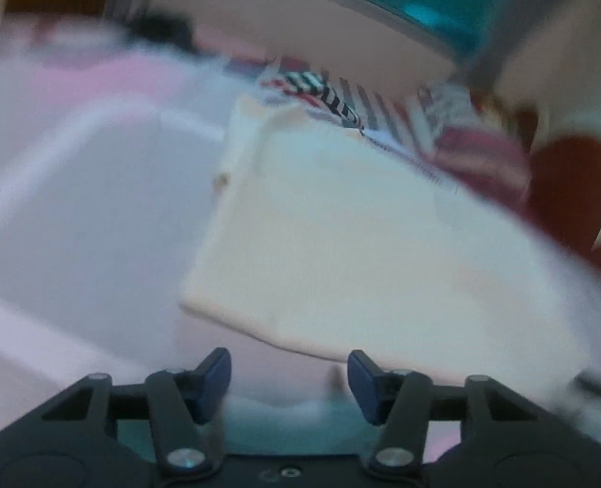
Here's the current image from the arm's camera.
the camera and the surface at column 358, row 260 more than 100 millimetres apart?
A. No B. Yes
B. Yes

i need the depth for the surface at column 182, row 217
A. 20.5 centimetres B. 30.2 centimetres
A. 20.5 centimetres

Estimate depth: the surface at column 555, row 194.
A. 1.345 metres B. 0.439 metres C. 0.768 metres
A. 1.345 metres

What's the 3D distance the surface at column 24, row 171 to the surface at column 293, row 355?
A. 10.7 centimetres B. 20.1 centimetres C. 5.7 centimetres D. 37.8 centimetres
B. 20.1 centimetres

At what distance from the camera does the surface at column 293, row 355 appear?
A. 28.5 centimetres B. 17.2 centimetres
B. 17.2 centimetres

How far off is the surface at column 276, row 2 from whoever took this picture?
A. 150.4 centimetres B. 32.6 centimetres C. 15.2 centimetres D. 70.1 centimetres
A. 150.4 centimetres

